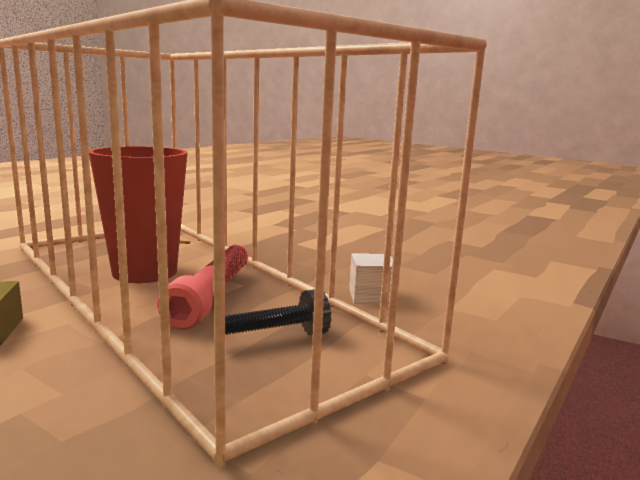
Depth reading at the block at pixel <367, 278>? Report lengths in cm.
38.7 centimetres
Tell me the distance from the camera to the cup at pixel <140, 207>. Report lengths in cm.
39.1 centimetres
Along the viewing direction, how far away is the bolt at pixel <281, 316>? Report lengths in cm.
32.5 centimetres
